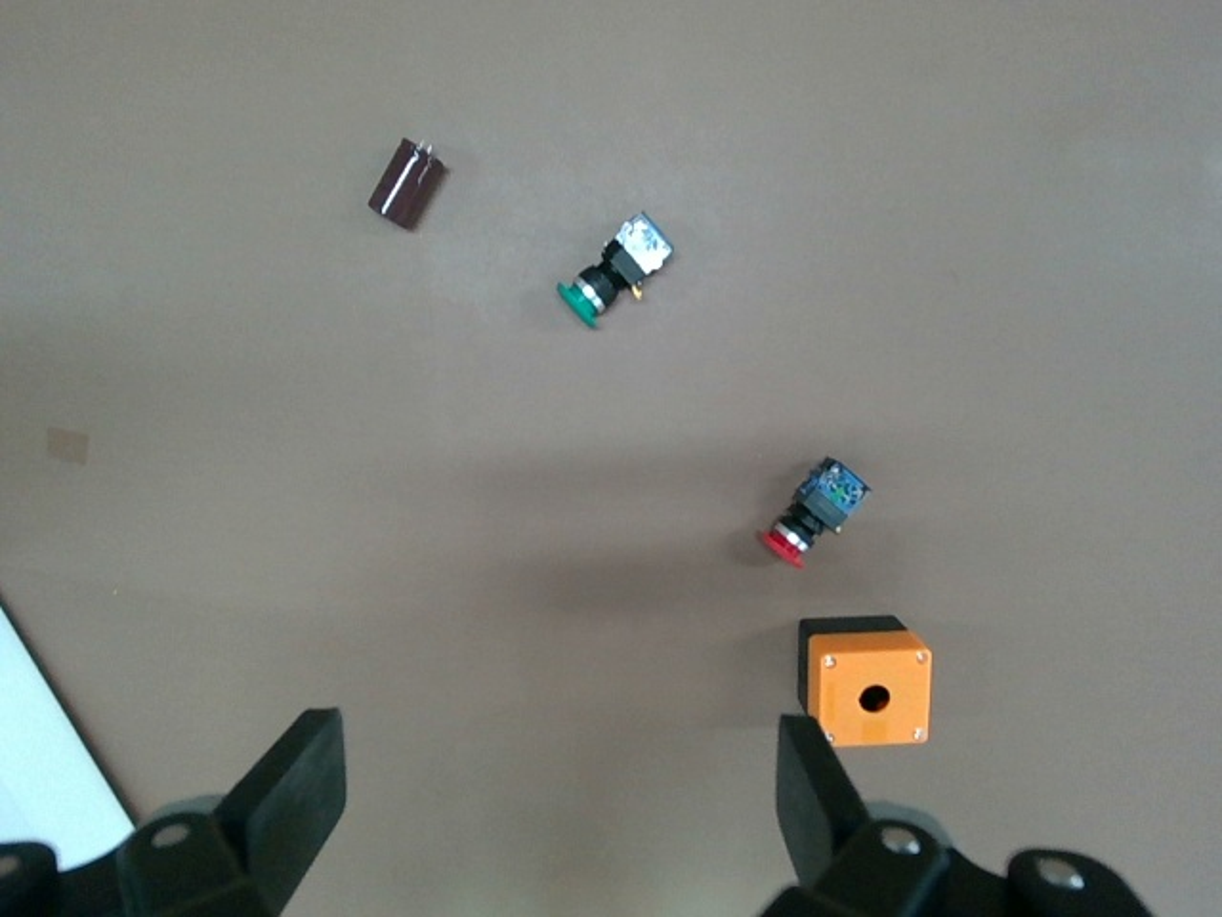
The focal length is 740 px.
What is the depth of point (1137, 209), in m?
0.513
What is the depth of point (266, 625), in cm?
56.7
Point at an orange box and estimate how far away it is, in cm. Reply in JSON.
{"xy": [863, 667], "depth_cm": 50.6}
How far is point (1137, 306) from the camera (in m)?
0.525
